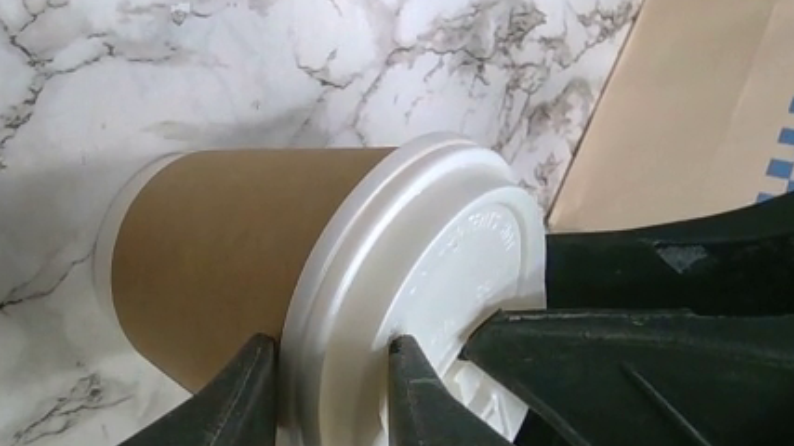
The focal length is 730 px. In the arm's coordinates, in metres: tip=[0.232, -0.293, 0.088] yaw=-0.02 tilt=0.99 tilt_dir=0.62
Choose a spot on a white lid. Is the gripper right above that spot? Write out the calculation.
White lid: at (434, 246)
Spot straight below the gripper: (136, 280)
Offset right in the image ≈ 0.015 m
Offset up in the image ≈ 0.022 m
Image right, in the arm's axes = (cos(yaw), sin(yaw)) = (cos(-0.02), sin(-0.02)) = (1.000, -0.020)
Image up, in the arm's axes = (-sin(yaw), cos(yaw)) = (0.020, 1.000)
Move = offset right × image right + offset up × image up = 0.015 × (1.000, -0.020) + 0.022 × (0.020, 1.000) = (0.015, 0.022) m
Goal = tip + move = (0.232, -0.293) + (0.015, 0.022) = (0.247, -0.271) m
Distance to move = √(0.015² + 0.022²) = 0.027 m
Lined up (within 0.02 m)? 0.027 ≥ 0.02, so no
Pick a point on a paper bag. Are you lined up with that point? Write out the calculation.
Paper bag: at (789, 51)
Spot straight below the gripper: (136, 280)
Offset right in the image ≈ 0.398 m
Offset up in the image ≈ 0.039 m
Image right, in the arm's axes = (cos(yaw), sin(yaw)) = (cos(-0.02), sin(-0.02)) = (1.000, -0.020)
Image up, in the arm's axes = (-sin(yaw), cos(yaw)) = (0.020, 1.000)
Move = offset right × image right + offset up × image up = 0.398 × (1.000, -0.020) + 0.039 × (0.020, 1.000) = (0.399, 0.031) m
Goal = tip + move = (0.232, -0.293) + (0.399, 0.031) = (0.631, -0.262) m
Distance to move = √(0.399² + 0.031²) = 0.400 m
Lined up (within 0.02 m)? 0.400 ≥ 0.02, so no
